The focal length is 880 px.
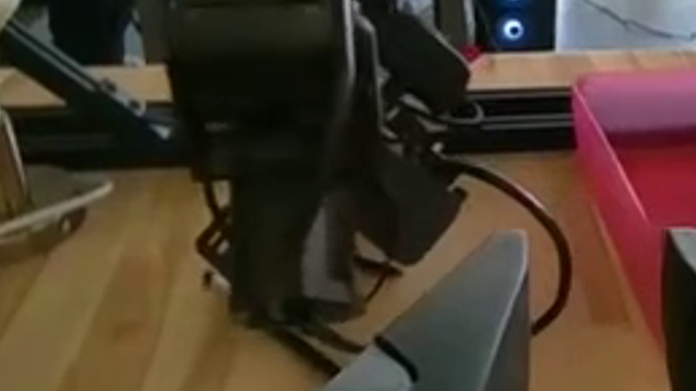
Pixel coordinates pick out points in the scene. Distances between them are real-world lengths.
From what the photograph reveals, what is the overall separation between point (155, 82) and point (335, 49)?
49.0 centimetres

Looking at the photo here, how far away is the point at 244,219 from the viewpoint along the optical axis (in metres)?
0.393

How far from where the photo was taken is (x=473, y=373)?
0.070 m

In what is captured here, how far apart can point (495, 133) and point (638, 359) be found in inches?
9.67

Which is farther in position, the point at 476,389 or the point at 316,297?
the point at 316,297

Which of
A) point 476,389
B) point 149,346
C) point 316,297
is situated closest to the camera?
point 476,389

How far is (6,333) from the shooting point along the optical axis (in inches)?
21.38

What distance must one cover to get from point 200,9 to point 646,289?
0.284m

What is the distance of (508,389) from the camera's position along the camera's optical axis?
0.085 metres

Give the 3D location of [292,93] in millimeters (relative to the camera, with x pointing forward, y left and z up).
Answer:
(359, 20, 41)

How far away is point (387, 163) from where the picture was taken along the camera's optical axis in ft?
1.555

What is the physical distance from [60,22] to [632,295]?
161.0 centimetres

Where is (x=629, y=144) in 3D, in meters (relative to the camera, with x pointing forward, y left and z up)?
(0.644, -0.214, 0.038)

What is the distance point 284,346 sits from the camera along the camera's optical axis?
506 millimetres

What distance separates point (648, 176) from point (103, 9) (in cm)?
149.1

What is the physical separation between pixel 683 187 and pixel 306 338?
0.937 ft

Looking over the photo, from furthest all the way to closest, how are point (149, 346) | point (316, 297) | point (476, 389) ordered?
point (149, 346)
point (316, 297)
point (476, 389)

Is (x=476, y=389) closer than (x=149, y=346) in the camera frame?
Yes

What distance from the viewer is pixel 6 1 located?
551 millimetres

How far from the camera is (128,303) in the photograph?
0.555 meters

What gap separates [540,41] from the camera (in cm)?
242.4

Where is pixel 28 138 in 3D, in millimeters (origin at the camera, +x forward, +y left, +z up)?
(705, 229, 44)
